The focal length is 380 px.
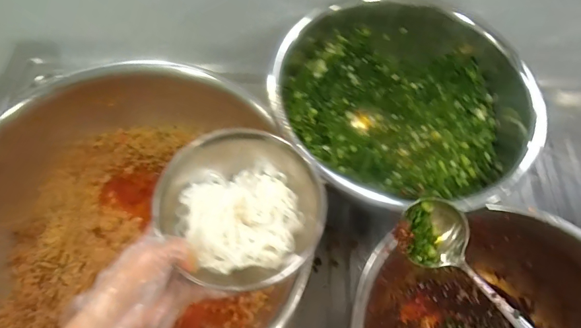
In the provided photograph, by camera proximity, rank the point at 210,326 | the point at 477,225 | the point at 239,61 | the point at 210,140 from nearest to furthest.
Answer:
1. the point at 210,140
2. the point at 210,326
3. the point at 477,225
4. the point at 239,61

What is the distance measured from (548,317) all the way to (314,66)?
516mm

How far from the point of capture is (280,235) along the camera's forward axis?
0.394m

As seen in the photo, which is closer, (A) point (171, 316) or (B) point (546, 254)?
(A) point (171, 316)

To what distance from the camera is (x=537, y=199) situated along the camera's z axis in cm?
63.8

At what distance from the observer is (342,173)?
57.7 centimetres

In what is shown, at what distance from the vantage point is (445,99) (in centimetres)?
65.4

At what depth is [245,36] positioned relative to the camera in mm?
713

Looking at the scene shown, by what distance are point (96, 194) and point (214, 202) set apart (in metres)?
0.316

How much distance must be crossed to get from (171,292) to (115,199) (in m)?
0.309

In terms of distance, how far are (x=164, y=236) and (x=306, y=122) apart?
0.312 m

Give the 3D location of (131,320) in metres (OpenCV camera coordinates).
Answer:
(-0.127, 0.125, 0.301)

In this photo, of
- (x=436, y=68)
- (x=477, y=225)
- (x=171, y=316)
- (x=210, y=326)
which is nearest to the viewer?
(x=171, y=316)

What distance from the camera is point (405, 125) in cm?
66.8

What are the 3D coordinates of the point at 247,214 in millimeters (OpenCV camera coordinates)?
(-44, 52, 389)

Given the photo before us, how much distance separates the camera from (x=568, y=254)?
1.629ft

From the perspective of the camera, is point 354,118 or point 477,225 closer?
point 477,225

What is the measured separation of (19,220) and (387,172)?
54.6 centimetres

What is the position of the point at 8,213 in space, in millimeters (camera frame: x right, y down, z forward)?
(-395, 70, 527)

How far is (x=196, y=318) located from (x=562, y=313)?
1.636 feet

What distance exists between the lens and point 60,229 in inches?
22.09

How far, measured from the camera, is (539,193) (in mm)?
645
